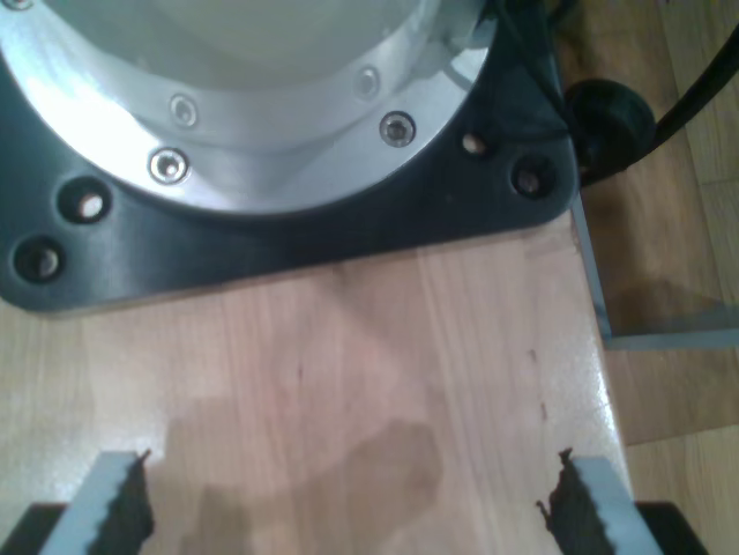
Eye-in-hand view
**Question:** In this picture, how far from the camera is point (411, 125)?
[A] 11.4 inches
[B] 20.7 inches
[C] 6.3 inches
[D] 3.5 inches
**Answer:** C

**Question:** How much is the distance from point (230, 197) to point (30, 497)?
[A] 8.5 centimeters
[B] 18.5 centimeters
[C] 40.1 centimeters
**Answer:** A

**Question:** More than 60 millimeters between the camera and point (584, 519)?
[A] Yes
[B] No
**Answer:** A

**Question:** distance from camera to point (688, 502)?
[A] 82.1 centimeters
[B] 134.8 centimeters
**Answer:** A

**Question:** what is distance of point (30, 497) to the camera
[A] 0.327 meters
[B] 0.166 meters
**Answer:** B

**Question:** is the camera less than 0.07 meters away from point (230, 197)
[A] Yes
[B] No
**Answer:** B

